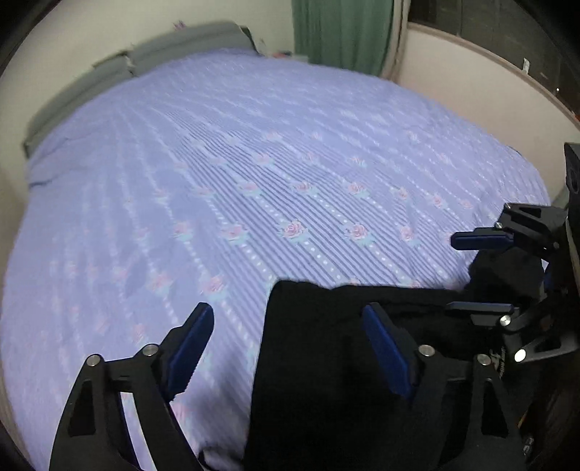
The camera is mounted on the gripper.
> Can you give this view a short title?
Black clothing on a floral bedspread
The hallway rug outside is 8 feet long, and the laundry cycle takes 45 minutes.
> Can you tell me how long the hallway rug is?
The hallway rug is 8 feet long.
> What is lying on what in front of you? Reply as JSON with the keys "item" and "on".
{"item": "black cloth", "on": "bed"}
> Find the distance between the bed @ column 253, row 163 and the camera. [centimetres]
31.0
> How much more remote from the camera is point column 352, row 122 than the point @ column 326, row 362? [centimetres]
22.9
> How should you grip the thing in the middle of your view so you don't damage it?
Pinch gently, lift slowly
